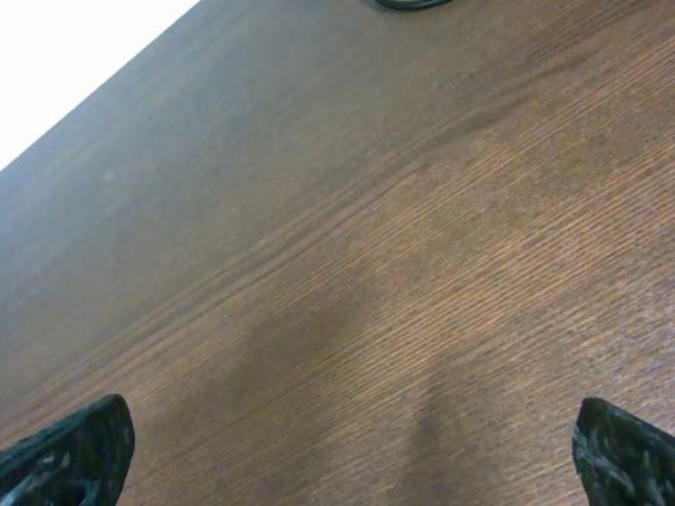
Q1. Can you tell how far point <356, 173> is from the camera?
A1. 271mm

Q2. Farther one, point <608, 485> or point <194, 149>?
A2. Point <194, 149>

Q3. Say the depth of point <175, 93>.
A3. 443mm

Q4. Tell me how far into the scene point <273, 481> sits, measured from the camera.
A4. 208mm

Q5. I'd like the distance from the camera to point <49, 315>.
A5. 372mm

